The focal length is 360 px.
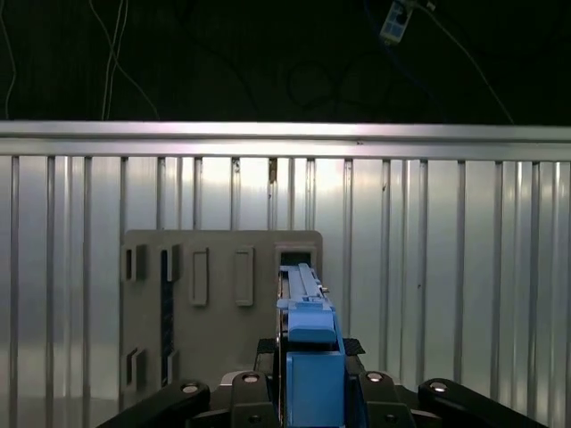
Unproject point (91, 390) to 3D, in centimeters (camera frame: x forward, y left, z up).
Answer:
(38.0, 20.8, -18.7)

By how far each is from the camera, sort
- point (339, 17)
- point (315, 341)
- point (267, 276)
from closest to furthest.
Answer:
point (315, 341) < point (267, 276) < point (339, 17)

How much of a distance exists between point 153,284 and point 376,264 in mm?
237

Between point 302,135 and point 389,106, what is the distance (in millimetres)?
922

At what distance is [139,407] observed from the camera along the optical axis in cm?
9.7

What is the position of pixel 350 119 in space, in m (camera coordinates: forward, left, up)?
(1.187, -0.224, 0.329)

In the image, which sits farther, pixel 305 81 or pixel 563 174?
pixel 305 81

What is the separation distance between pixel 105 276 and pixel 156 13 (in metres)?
1.150

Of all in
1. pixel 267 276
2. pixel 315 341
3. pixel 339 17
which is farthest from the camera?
pixel 339 17

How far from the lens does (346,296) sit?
1.238 feet

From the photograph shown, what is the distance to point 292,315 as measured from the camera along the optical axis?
0.454 ft

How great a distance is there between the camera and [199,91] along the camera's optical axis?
119.8cm

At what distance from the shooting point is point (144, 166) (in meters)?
0.378

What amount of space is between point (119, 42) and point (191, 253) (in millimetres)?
1164

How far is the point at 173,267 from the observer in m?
0.352

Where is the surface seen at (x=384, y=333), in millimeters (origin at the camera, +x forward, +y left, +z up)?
(377, -108, -123)

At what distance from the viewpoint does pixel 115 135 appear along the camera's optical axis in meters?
0.378

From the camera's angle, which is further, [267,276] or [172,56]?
[172,56]

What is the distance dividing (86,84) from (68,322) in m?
1.110

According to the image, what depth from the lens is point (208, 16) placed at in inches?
47.05

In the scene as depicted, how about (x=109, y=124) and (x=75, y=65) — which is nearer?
(x=109, y=124)

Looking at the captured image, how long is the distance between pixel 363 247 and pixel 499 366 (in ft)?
0.636

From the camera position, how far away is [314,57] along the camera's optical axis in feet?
3.888
